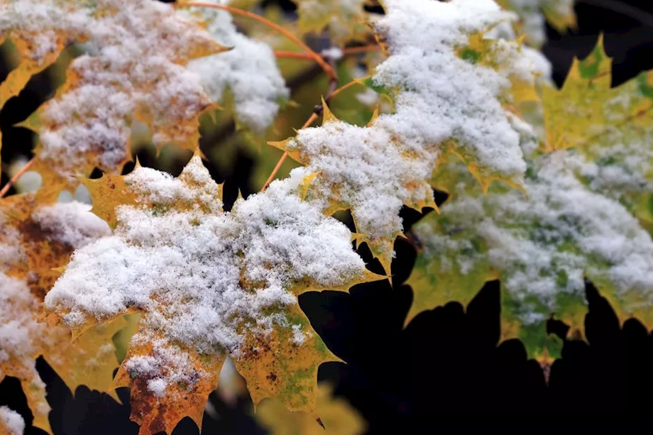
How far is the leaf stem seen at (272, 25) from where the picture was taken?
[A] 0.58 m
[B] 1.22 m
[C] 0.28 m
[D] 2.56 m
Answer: C
